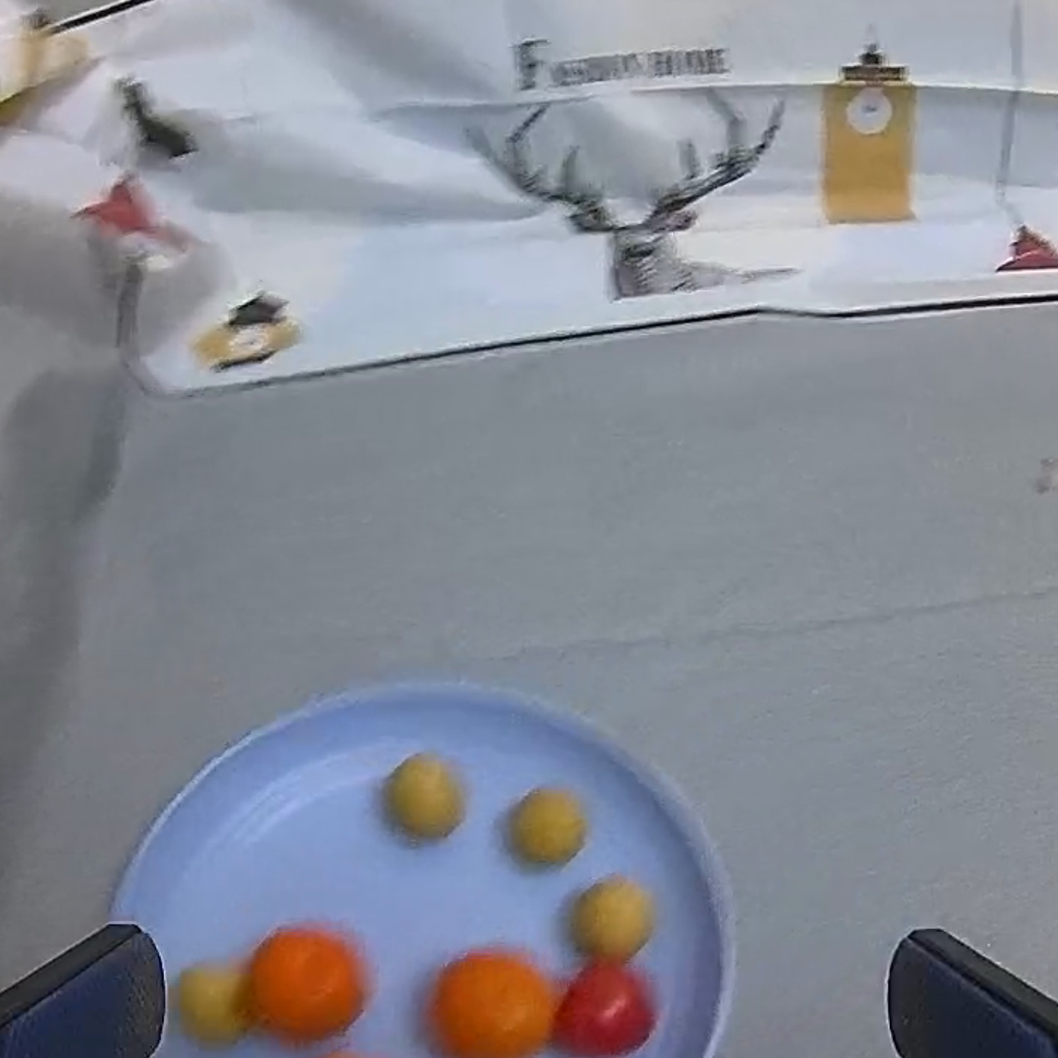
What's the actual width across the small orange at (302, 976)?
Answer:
3.7 centimeters.
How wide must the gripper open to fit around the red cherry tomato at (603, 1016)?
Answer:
2.9 centimeters.
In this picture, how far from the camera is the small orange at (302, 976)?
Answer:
32.5 centimeters.
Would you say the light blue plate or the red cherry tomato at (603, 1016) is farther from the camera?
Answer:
The light blue plate.
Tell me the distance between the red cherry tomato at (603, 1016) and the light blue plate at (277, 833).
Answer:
13.4 centimeters.
